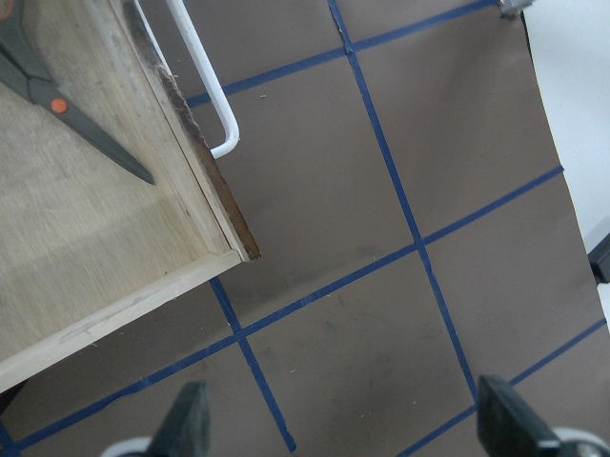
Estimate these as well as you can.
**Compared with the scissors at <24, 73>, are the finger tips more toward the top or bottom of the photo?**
Bottom.

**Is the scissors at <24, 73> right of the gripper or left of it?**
left

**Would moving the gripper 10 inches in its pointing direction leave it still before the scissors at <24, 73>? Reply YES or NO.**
NO.

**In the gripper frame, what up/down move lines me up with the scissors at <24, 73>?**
Up 5.8 inches.

